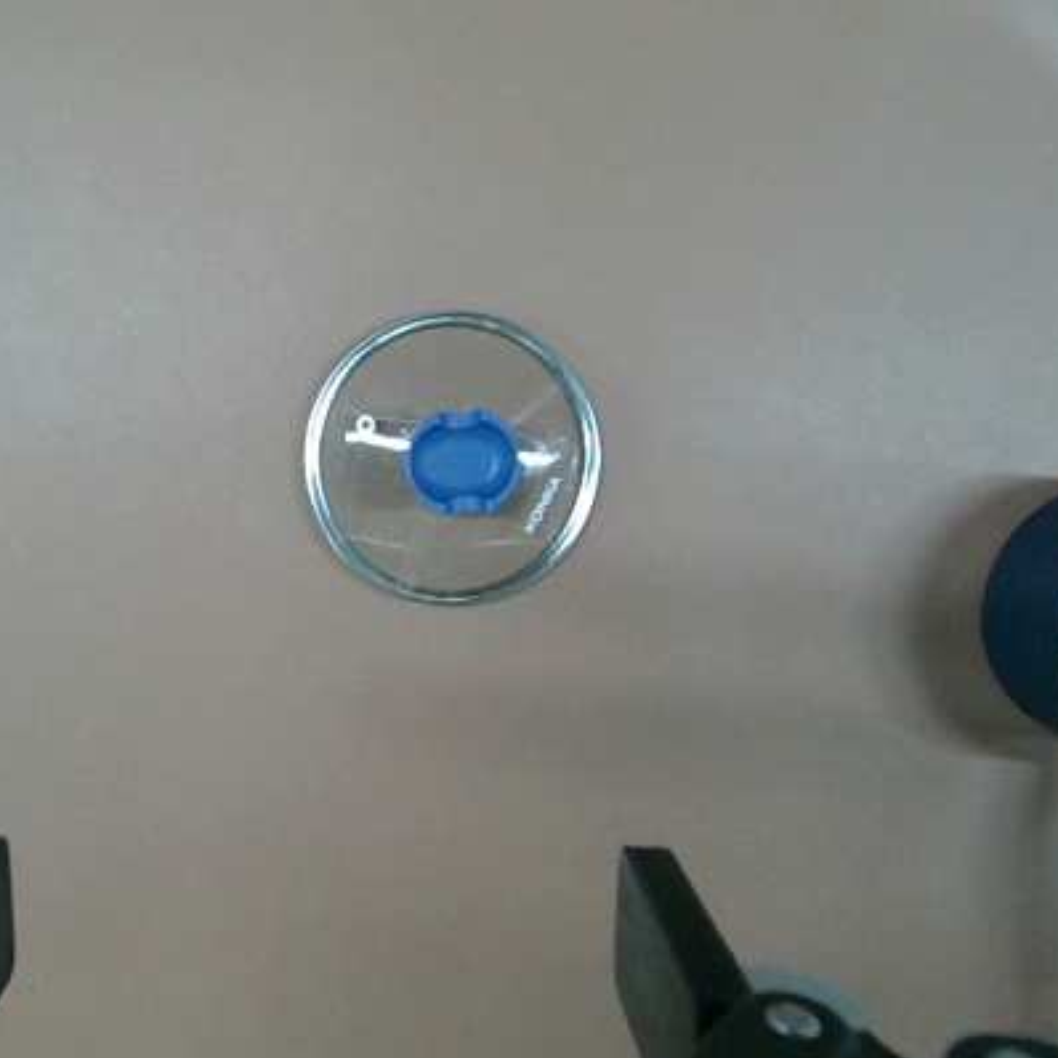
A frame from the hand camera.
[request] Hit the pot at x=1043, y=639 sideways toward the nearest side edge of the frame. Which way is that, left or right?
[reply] right
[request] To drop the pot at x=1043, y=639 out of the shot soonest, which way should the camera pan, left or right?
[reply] left
